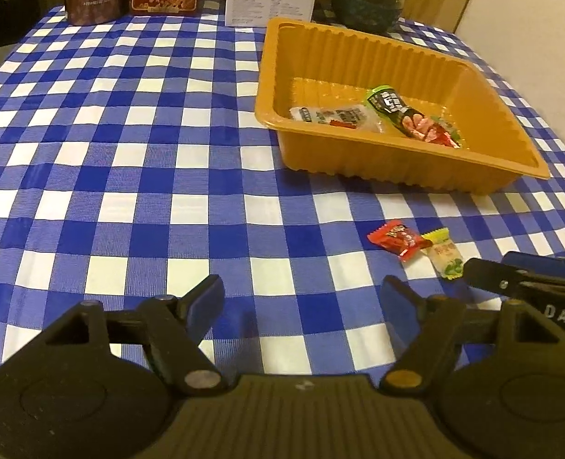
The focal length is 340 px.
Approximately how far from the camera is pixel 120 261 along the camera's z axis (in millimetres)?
209

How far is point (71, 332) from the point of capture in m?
0.08

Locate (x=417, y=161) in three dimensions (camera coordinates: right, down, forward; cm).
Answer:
(10.7, -5.3, 25.5)

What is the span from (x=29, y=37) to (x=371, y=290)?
0.57 meters

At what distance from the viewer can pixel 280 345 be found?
0.20m

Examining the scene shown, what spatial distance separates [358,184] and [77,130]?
10.29 inches

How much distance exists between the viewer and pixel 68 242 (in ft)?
0.68

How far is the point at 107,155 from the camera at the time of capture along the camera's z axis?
0.849ft

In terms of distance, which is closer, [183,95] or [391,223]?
[391,223]

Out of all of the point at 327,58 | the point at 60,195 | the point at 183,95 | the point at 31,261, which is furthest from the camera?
the point at 327,58

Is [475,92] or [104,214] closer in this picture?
[104,214]

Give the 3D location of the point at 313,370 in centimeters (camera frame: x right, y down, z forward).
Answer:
(1.7, 8.4, 19.1)

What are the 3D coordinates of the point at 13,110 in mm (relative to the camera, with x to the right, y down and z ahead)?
(-292, -117, 267)

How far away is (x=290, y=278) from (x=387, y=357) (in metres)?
0.08

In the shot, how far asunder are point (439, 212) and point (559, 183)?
25.1 cm

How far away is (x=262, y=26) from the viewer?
1.487 ft

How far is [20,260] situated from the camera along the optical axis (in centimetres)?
18.8

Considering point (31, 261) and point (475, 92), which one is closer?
point (31, 261)

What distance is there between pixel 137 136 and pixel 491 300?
0.33 meters

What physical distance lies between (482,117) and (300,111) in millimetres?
218

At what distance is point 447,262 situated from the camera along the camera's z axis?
0.775 feet

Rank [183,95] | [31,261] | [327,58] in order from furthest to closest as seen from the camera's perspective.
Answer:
[327,58] > [183,95] > [31,261]

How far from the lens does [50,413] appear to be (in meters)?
0.05
